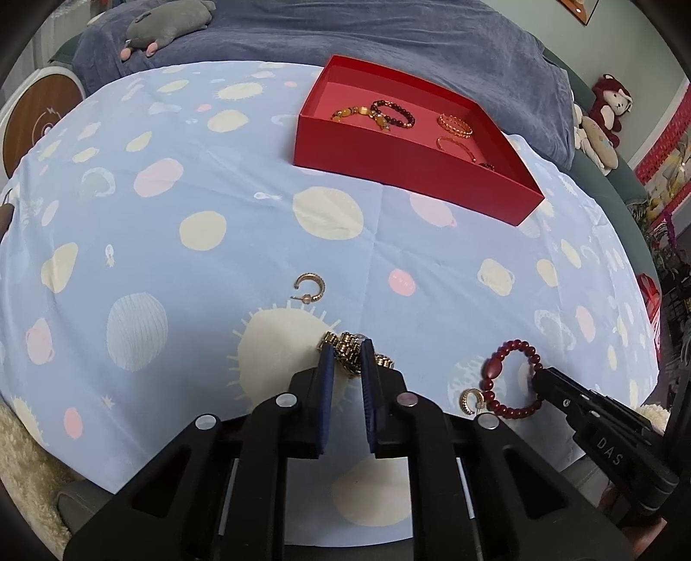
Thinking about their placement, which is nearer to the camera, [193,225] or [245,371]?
[245,371]

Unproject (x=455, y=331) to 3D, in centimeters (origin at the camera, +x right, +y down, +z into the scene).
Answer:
(7.4, 3.4, 16.5)

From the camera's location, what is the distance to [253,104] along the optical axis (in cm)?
25.3

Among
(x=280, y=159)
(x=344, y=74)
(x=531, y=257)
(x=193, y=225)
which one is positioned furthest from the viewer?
(x=344, y=74)

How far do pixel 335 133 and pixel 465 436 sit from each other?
198 millimetres

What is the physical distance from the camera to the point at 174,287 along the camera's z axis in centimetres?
13.6

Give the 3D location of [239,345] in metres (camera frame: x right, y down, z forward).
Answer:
(-0.057, 0.035, 0.131)

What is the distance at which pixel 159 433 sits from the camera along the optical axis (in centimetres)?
9.5

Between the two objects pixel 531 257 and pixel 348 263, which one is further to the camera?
pixel 531 257

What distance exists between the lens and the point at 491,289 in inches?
7.52

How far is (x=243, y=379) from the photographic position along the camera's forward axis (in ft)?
0.404

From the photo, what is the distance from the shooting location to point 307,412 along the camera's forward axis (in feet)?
0.245

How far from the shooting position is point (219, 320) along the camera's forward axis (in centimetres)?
13.5

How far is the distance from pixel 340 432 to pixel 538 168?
54.8 centimetres

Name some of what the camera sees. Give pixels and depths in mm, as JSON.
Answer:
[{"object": "red box", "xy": [402, 173], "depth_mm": 206}]

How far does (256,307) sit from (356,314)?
2.29 inches

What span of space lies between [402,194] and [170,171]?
8.00 inches

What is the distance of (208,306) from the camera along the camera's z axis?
136 millimetres
